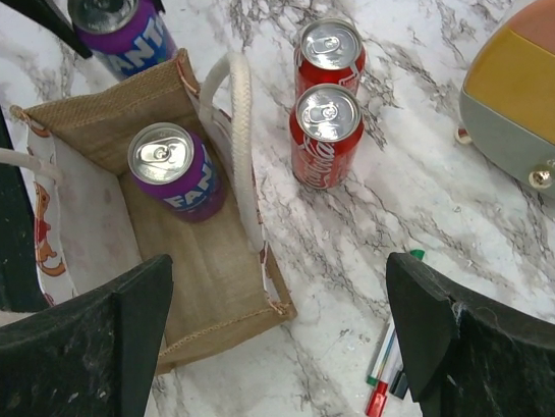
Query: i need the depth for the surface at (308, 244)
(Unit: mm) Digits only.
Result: 420
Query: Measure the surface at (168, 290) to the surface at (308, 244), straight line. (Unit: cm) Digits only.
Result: 28.5
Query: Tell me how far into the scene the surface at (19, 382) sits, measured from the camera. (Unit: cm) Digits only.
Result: 6.6
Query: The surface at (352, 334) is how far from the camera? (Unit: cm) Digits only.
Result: 39.3
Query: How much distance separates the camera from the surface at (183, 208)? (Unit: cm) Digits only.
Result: 37.0
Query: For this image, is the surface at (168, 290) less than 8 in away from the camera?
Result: yes
